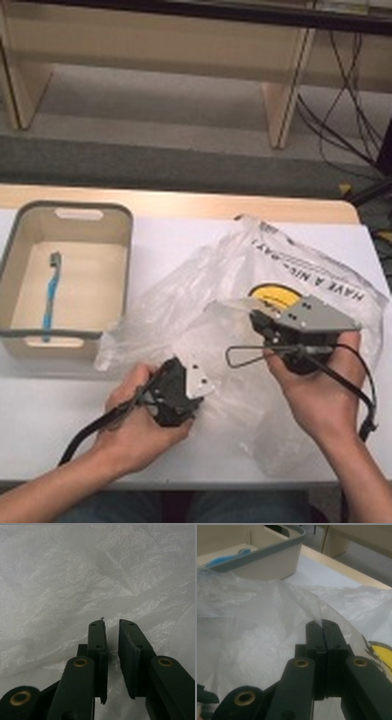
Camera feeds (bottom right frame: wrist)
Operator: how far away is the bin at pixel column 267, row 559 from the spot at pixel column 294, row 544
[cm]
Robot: 7.4 centimetres
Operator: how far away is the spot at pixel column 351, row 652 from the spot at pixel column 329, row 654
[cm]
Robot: 1.1 centimetres
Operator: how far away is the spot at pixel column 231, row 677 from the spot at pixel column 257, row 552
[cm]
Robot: 18.5 centimetres
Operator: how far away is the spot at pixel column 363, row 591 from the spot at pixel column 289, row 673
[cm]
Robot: 27.1 centimetres
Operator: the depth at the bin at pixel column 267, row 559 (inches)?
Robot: 11.8 inches
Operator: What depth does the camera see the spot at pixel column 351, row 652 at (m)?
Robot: 0.081 metres
